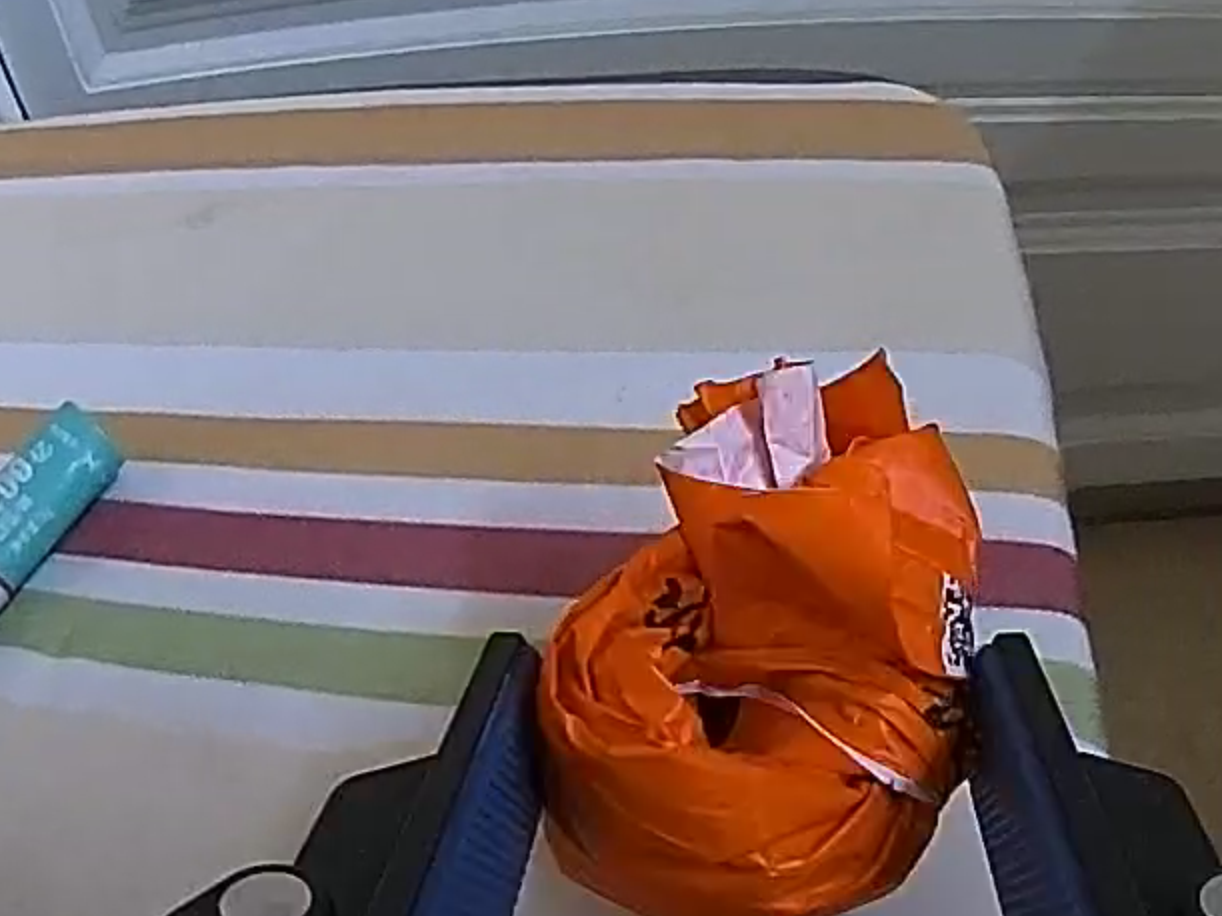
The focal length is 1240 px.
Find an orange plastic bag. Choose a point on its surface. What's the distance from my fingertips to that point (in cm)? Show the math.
Where the fingertips would meet: at (774, 704), depth ≈ 12.9 cm
Orange plastic bag: at (753, 695), depth ≈ 10.4 cm
Forward = object depth - fingertip depth = 10.4 - 12.9 = -2.5 cm
Right of the fingertips ≈ -0.2 cm
Down from the fingertips ≈ -0.8 cm
Total distance = √(forward² + right² + down²) = √((-2.5)² + (-0.2)² + (-0.8)²) = 2.6 cm
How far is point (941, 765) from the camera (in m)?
0.11
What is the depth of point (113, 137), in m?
0.27
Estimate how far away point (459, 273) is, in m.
0.22
